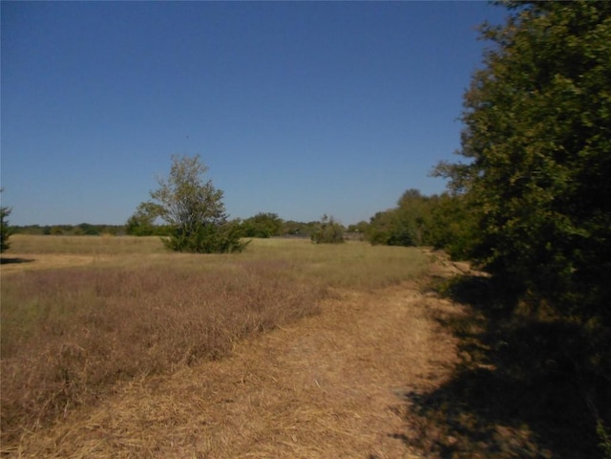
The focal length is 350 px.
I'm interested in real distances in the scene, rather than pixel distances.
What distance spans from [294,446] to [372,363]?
2.43 meters

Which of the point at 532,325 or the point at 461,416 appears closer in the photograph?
the point at 461,416

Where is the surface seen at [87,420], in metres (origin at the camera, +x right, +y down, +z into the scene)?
(-2.02, 1.77, 3.26)

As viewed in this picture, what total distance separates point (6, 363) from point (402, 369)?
4.93m

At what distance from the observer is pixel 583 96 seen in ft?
8.97

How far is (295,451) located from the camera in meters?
3.14

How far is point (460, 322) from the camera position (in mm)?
7891

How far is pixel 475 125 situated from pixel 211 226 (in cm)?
2075

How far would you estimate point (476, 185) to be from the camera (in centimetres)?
507

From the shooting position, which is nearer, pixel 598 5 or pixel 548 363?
pixel 598 5

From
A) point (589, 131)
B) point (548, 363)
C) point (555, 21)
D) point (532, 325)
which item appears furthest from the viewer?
point (532, 325)

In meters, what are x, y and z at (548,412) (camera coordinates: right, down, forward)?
(2.66, 2.00, 3.85)

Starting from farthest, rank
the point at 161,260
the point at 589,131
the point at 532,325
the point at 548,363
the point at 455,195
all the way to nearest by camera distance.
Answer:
the point at 161,260 > the point at 455,195 > the point at 532,325 > the point at 548,363 > the point at 589,131

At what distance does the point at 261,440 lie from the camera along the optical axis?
10.7 feet

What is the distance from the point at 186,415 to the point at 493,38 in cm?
676

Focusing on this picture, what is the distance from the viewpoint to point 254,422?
3.53 metres

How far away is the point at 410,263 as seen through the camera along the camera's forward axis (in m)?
18.4

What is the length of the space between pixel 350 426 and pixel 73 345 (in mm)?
3275

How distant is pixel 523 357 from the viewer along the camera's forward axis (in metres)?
5.57

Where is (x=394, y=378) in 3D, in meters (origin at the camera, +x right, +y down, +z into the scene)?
(1.25, 2.08, 4.92)

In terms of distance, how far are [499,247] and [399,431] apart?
2691 millimetres

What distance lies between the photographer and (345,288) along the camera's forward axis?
11078 mm

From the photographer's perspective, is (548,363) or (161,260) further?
(161,260)
